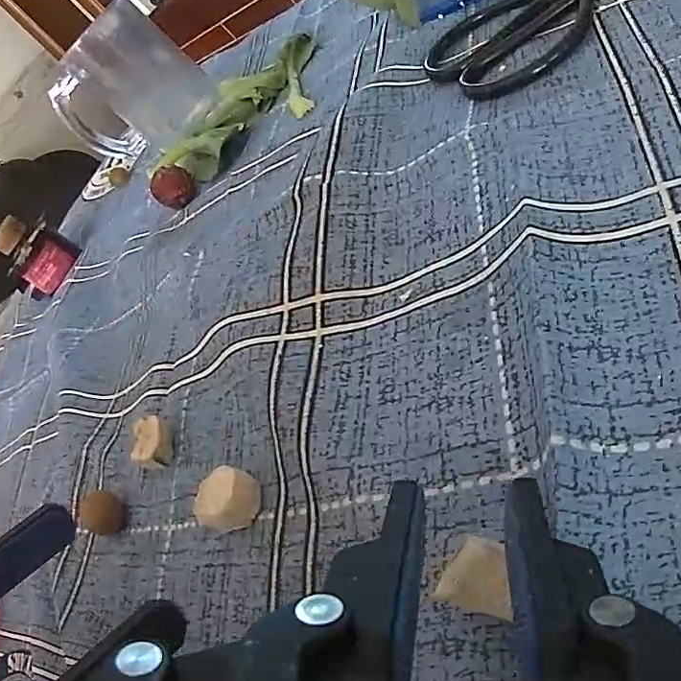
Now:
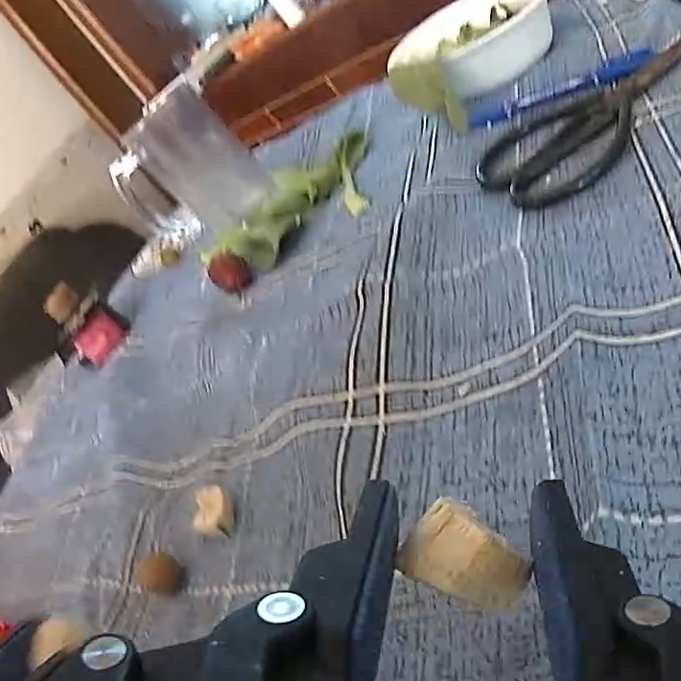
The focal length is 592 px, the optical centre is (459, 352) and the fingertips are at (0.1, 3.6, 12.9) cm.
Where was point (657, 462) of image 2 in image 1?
[621, 379]
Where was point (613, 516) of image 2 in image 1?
[569, 444]
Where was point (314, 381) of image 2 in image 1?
[249, 294]
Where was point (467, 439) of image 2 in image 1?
[409, 351]
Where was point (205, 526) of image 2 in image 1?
[144, 458]
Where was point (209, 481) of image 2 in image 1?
[148, 410]
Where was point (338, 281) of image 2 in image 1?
[278, 186]
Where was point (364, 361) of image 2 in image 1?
[301, 268]
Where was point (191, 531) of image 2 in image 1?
[132, 464]
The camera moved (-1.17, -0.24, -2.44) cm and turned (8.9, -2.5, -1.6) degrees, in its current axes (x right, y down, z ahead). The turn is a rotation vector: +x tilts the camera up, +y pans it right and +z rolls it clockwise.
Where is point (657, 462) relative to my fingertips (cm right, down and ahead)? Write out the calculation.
In image 1: (621, 379)
Lens distortion: too large to triangulate
Depth ≈ 17.2 cm
Right of the camera ≈ 6.1 cm
Down from the camera ≈ 3.4 cm
Offset = (right, down, depth) − fingertips = (6.1, 3.4, 17.2) − (0.1, 3.6, 12.9) = (6.0, -0.2, 4.3) cm
Would the fingertips close on that exact spot? no
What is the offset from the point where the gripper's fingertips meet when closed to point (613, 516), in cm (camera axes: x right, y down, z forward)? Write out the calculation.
In image 1: (569, 444)
Lens distortion: too large to triangulate
Depth ≈ 16.6 cm
Right of the camera ≈ 4.6 cm
Down from the camera ≈ 4.8 cm
Offset = (right, down, depth) − fingertips = (4.6, 4.8, 16.6) − (0.1, 3.6, 12.9) = (4.5, 1.2, 3.7) cm
Would the fingertips close on that exact spot? no
